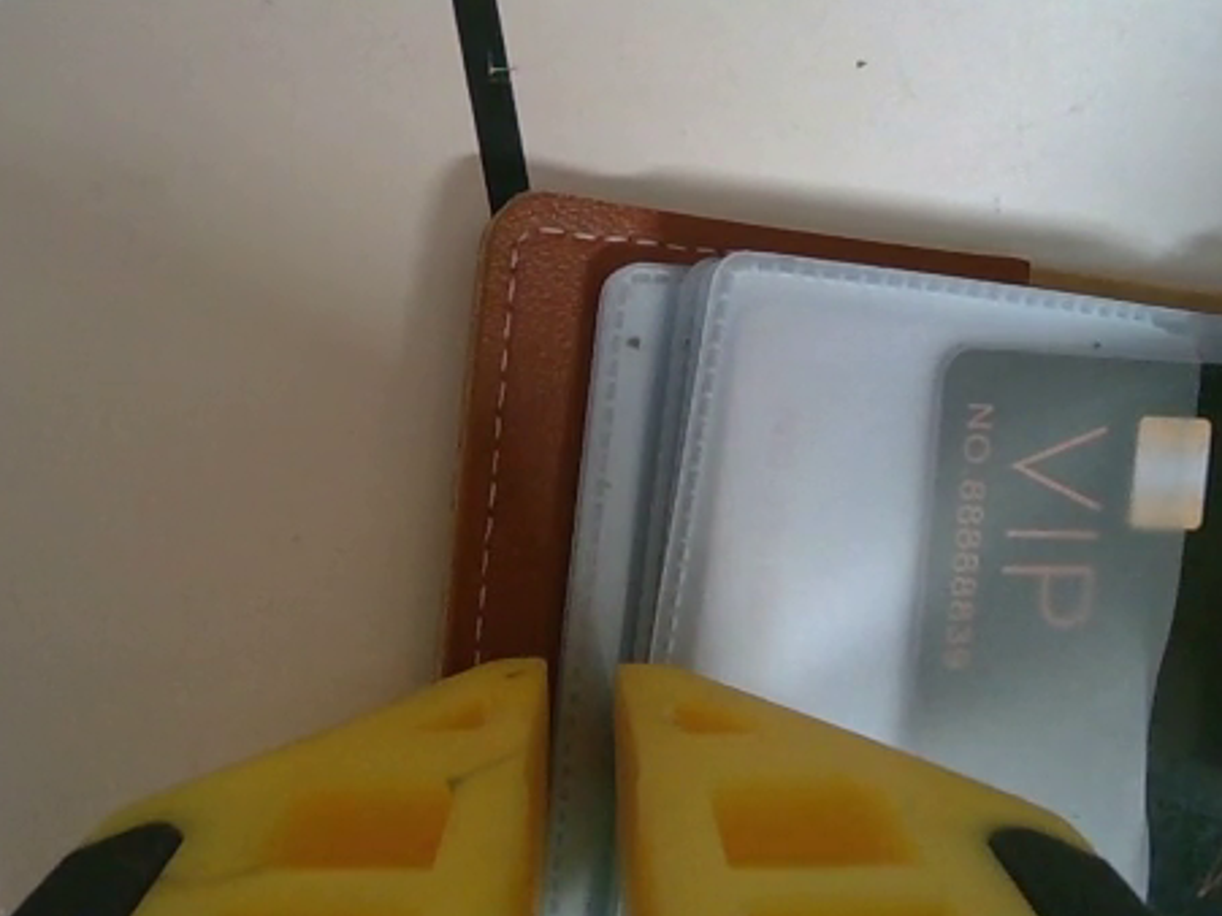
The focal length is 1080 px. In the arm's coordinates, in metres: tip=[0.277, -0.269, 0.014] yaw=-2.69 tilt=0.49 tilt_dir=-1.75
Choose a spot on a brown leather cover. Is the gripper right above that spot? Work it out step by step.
Brown leather cover: at (551, 250)
Going straight down, the gripper lands at: (580, 709)
Gap right in the image ≈ -0.002 m
Gap up in the image ≈ 0.040 m
Image right, in the arm's axes = (cos(yaw), sin(yaw)) = (cos(-2.69), sin(-2.69)) = (-0.900, -0.436)
Image up, in the arm's axes = (-sin(yaw), cos(yaw)) = (0.436, -0.900)
Move = gap right × image right + gap up × image up = -0.002 × (-0.900, -0.436) + 0.040 × (0.436, -0.900) = (0.019, -0.035) m
Goal = tip + move = (0.277, -0.269) + (0.019, -0.035) = (0.296, -0.304) m
Length of the move = √(0.019² + (-0.035)²) = 0.040 m
Lined up (within 0.02 m)? 0.040 ≥ 0.02, so no
